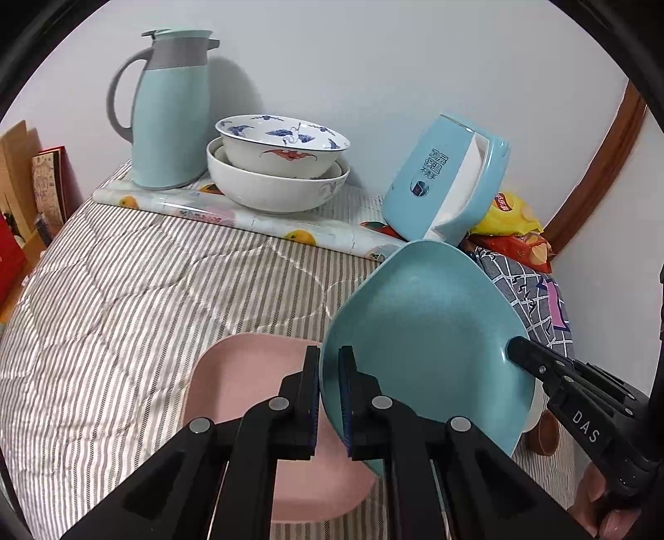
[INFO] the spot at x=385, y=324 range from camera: 5.7 in
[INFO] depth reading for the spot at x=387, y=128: 14.2 in
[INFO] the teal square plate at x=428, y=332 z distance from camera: 5.9 in
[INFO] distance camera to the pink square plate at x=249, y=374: 7.5 in
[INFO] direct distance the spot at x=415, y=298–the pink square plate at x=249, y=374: 5.5 in
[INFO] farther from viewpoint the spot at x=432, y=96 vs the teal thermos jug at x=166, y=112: The spot at x=432, y=96
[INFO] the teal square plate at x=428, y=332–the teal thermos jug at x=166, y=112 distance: 14.5 in
